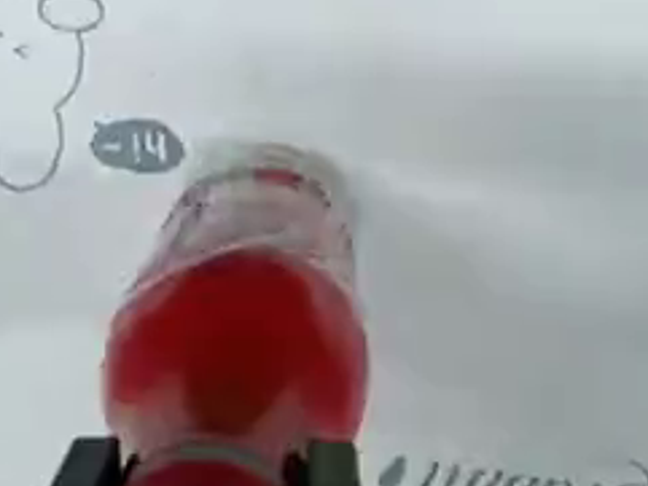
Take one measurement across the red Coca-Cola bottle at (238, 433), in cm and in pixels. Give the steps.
Real span ≈ 4.0 cm
Opposite edges: (114, 428), (350, 438)
Span in the image = sqrt((350 - 114)^2 + (438 - 428)^2) = 236 px
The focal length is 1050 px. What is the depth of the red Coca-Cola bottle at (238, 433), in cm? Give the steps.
Depth = focal length * real span / span in the image = 1050 * 4.0 / 236 = 17.8 cm
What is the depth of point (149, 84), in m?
0.311
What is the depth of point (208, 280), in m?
0.195
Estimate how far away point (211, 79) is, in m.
0.310
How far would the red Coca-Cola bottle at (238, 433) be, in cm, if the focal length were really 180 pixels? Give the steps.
Depth = focal length * real span / span in the image = 180 * 4.0 / 236 = 3.1 cm
